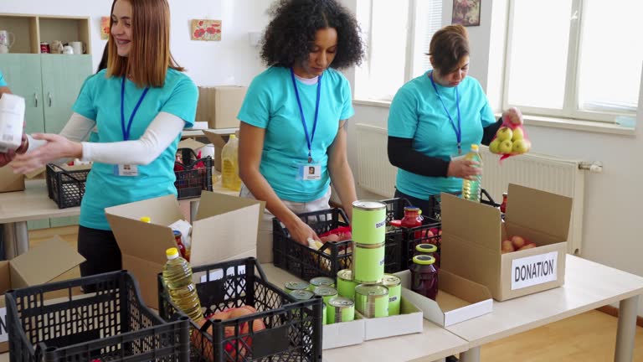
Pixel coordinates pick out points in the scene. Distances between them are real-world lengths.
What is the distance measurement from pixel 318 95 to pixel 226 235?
0.76m

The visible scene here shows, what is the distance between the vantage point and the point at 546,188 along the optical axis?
3.58 m

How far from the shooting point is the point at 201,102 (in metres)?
5.36

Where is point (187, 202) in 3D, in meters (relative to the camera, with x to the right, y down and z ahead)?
(-0.68, 0.11, 3.05)

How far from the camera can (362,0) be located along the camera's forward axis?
18.0ft

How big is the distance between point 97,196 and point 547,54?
306 centimetres

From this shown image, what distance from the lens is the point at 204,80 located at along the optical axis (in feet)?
19.5

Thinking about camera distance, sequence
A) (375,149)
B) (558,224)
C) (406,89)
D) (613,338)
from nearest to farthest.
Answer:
(558,224) → (406,89) → (613,338) → (375,149)

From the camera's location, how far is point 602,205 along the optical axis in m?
3.42

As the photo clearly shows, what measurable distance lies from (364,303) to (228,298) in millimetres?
323

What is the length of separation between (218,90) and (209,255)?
379cm

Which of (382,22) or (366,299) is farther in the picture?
(382,22)

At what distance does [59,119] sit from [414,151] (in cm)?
387

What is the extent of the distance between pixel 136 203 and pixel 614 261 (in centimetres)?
277

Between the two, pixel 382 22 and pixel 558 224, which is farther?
pixel 382 22

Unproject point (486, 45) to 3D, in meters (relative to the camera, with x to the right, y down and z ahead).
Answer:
(1.11, -0.91, 4.07)

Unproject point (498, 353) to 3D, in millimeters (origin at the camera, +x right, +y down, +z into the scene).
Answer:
(901, 876, 3066)

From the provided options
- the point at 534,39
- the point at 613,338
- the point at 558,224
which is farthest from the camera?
the point at 534,39

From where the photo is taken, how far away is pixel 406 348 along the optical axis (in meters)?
1.37

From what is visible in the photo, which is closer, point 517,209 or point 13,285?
point 13,285

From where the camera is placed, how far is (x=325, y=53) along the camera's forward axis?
200 centimetres

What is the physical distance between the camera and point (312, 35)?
6.42ft

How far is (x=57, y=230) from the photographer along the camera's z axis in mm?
5211
